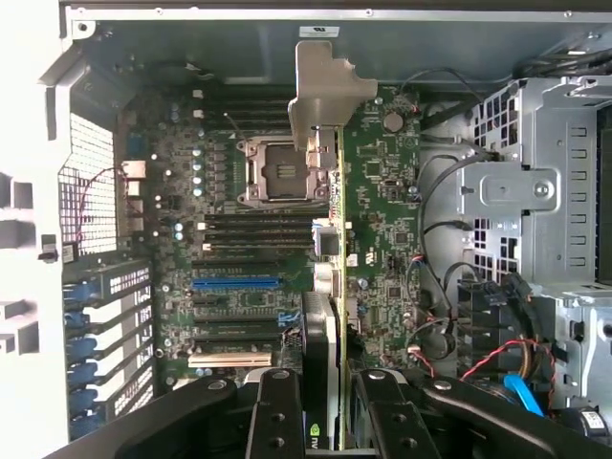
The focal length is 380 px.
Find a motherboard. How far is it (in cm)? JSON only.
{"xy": [236, 210], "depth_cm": 39.7}
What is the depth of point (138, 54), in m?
0.319
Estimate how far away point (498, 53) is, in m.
0.321
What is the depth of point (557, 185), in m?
0.327
